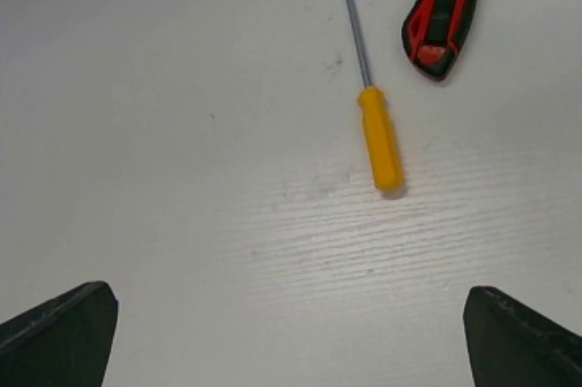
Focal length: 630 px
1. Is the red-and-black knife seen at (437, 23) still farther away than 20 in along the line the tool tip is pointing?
No
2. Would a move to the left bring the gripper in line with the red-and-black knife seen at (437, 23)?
No
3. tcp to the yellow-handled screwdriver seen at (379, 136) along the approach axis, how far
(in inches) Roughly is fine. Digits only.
8
